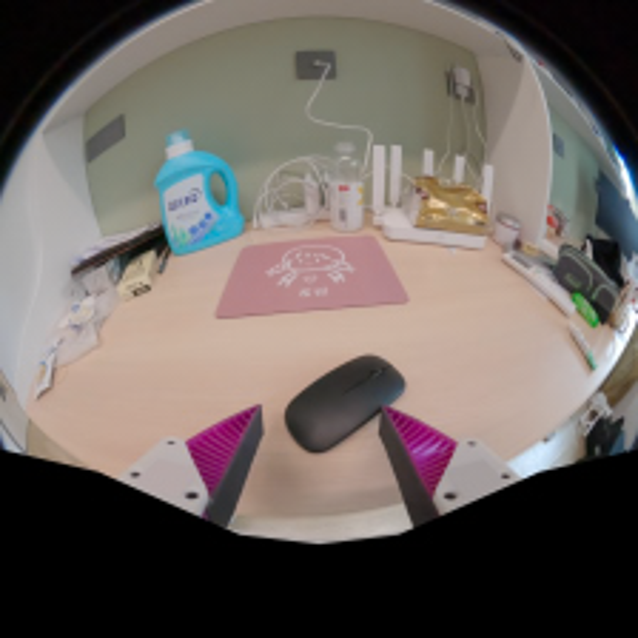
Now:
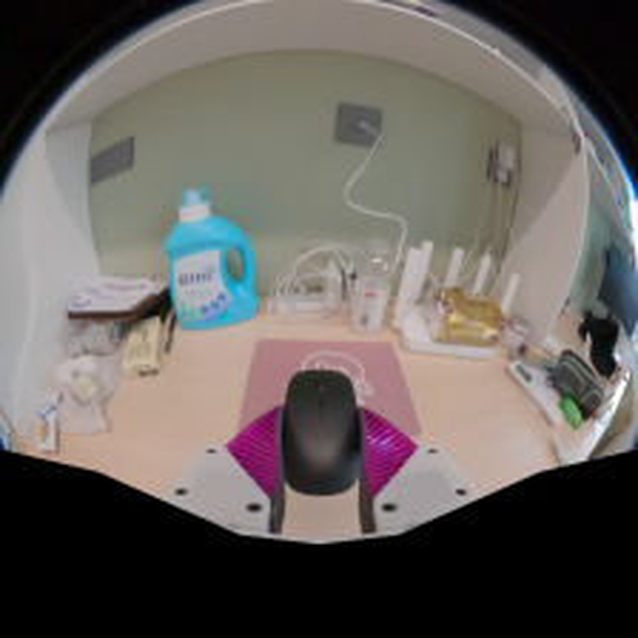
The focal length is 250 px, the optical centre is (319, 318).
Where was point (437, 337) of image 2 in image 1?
[417, 222]
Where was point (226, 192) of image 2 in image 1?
[207, 135]
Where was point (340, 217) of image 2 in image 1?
[311, 138]
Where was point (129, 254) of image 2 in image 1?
[126, 210]
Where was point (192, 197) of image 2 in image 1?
[176, 138]
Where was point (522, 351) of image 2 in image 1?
[517, 246]
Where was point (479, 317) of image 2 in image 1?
[459, 203]
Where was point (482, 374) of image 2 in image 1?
[475, 260]
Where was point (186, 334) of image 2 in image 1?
[179, 258]
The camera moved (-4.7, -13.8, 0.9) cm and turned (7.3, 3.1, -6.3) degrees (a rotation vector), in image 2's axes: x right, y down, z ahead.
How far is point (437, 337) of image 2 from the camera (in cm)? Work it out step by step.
Match in image 1: (417, 222)
Lens distortion: too large to triangulate
Depth by eye: about 42.6 cm
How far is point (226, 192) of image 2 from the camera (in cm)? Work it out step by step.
Match in image 1: (207, 135)
Lens distortion: too large to triangulate
Depth by eye: about 44.8 cm
